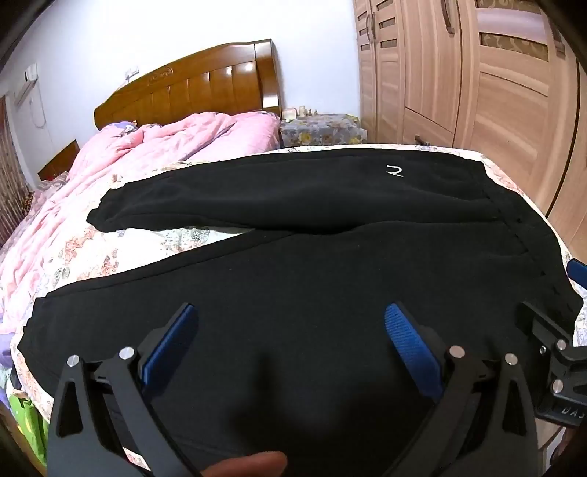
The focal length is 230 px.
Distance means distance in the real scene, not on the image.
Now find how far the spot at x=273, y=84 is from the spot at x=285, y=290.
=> Somewhere around 159.2 cm.
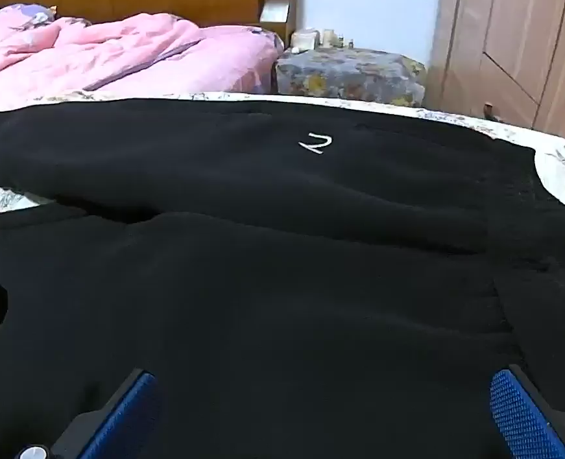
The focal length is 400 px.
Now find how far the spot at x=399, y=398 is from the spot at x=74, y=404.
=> Somewhere around 15.9 cm.
